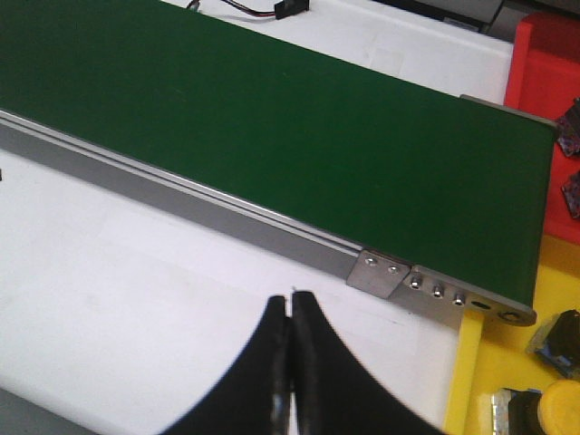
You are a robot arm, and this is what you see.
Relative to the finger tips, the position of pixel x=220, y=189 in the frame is higher.
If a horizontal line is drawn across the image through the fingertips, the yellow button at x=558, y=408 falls below it.
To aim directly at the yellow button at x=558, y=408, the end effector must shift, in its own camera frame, down.
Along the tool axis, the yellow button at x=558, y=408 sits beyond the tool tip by 9.3 cm.
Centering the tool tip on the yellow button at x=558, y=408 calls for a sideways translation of 14.4 cm right.
